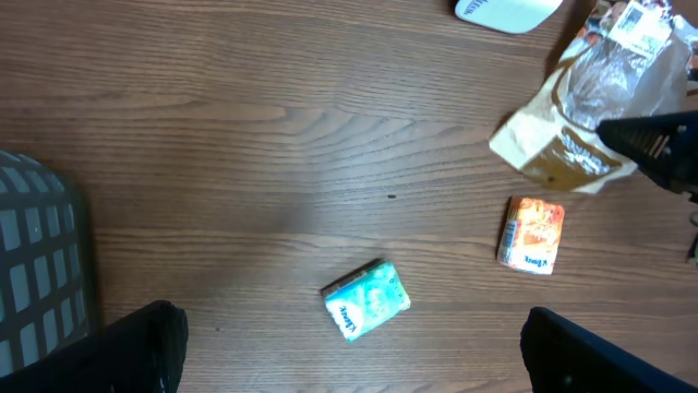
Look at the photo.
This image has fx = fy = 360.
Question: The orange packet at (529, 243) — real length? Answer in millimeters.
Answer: 77mm.

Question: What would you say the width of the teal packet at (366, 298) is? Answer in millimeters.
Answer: 72mm.

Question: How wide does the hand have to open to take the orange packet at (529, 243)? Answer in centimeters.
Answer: 5.5cm.

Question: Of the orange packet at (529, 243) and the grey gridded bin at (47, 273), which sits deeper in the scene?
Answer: The orange packet.

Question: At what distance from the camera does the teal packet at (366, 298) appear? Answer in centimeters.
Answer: 34.1cm.

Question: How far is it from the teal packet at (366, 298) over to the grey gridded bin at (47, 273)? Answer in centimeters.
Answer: 24.8cm.

